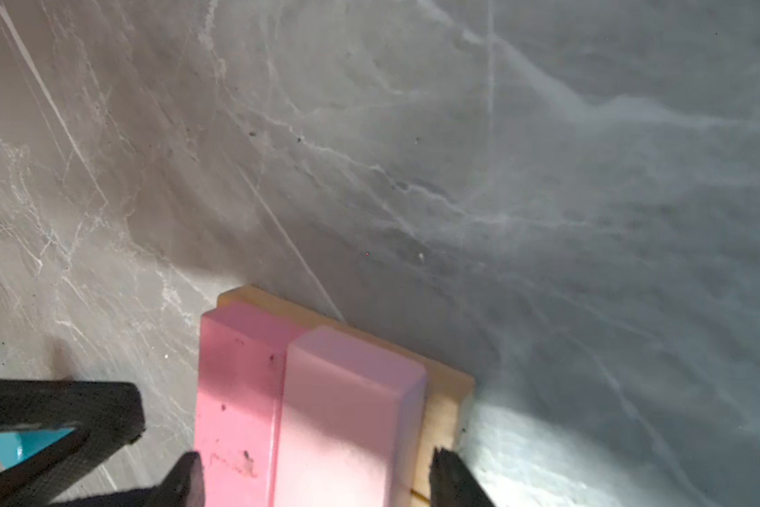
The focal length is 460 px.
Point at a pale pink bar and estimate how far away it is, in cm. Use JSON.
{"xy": [354, 391], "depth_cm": 9.7}
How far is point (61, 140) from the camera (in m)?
0.211
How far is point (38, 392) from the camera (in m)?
0.110
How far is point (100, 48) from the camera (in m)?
0.187
